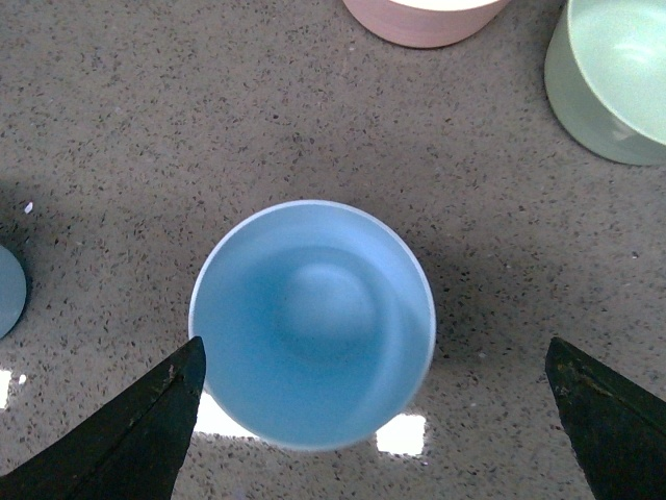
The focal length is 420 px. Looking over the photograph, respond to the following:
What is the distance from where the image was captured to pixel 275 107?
22.4cm

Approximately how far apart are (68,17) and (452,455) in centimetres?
31.3

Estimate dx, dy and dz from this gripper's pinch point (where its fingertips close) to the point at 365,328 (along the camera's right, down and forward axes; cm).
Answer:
(0.8, 1.3, 10.2)

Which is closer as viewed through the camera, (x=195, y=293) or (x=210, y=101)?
(x=195, y=293)

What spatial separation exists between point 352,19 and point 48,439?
0.884 feet

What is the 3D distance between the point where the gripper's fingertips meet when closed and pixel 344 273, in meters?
0.105

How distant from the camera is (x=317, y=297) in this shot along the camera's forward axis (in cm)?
20.7

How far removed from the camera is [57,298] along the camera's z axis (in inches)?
8.22

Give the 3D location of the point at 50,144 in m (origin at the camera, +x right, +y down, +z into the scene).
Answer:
(-0.153, -0.060, 0.222)

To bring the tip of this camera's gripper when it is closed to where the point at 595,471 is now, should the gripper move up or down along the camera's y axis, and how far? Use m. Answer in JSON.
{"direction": "down", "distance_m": 0.022}

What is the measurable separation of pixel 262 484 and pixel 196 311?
4.55 inches

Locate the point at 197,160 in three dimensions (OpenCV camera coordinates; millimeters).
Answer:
(-73, -50, 220)

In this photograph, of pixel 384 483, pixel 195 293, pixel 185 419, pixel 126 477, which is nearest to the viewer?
pixel 126 477

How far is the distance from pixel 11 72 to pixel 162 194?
0.114 meters

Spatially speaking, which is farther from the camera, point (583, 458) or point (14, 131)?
point (14, 131)

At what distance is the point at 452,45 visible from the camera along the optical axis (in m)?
0.230

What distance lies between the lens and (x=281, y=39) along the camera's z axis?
0.231 m

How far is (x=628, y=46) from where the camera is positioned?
227mm

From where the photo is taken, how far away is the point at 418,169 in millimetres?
219

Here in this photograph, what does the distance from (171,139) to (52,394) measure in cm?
14.2

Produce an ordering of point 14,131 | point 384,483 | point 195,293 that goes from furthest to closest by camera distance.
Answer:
point 14,131 > point 384,483 > point 195,293

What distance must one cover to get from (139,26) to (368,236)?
7.68 inches

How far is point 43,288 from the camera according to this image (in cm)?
21.0

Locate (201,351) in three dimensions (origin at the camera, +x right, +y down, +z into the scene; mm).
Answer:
(-31, 23, 98)

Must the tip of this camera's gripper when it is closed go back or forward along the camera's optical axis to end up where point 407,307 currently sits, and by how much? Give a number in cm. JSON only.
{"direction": "forward", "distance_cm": 4.2}

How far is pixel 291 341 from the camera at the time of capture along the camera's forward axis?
0.670 feet
